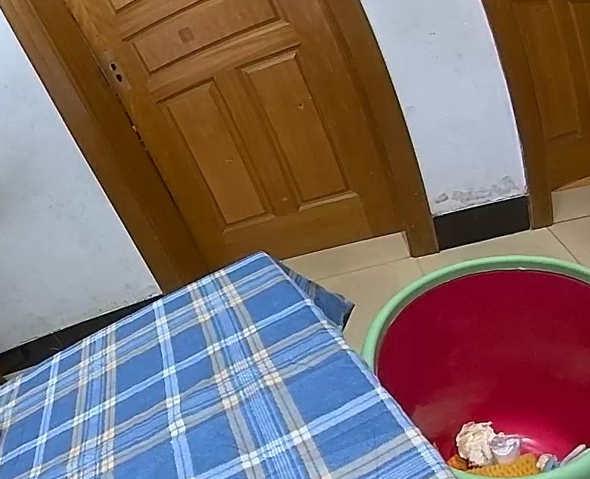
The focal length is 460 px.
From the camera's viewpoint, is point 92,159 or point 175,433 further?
point 92,159

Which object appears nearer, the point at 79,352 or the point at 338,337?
the point at 338,337

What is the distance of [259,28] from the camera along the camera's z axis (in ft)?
4.661

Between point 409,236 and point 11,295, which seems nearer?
point 409,236

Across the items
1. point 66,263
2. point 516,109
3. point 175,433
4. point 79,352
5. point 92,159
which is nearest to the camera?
point 175,433

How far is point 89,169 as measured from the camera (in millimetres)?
1409

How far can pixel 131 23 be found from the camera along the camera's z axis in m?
1.423

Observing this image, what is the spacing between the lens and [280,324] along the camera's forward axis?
410 millimetres

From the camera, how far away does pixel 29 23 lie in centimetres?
117.3

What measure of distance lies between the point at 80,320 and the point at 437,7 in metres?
1.720

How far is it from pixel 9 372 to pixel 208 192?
131.2cm

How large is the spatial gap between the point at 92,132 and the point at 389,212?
105.9 centimetres

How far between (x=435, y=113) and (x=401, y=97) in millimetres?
113

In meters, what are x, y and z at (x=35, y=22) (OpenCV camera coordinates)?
(-0.765, -0.764, 1.182)

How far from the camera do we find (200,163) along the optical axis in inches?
64.87

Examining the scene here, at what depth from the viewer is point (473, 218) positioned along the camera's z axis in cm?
143.9

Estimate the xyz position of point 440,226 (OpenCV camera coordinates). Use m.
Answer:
(0.481, -0.060, 1.461)

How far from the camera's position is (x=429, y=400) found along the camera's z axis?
459 millimetres

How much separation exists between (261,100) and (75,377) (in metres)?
1.269

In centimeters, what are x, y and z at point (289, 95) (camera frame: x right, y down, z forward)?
(-0.4, -50.1, 151.8)

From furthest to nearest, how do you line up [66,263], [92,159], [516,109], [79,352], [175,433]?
[66,263], [92,159], [516,109], [79,352], [175,433]

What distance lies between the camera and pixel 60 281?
160.6cm

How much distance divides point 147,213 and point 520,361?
1.327 m
